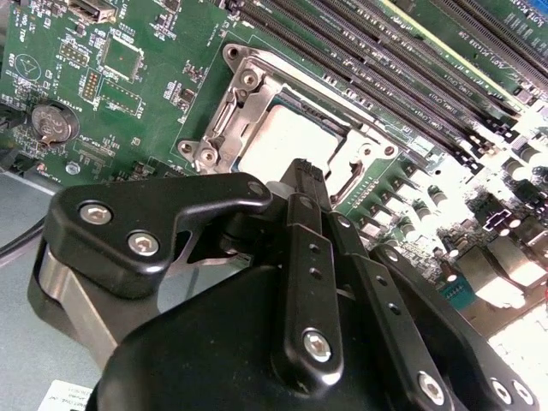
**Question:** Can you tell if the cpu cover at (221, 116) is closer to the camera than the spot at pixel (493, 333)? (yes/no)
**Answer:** yes

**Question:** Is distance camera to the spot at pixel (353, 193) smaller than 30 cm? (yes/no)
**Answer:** yes

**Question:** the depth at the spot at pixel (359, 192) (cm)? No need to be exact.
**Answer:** 20 cm

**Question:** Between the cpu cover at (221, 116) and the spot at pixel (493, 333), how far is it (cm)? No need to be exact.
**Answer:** 21 cm

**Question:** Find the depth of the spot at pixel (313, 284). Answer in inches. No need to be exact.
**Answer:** 3 in

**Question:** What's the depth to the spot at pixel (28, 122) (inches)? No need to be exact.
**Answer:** 7 in

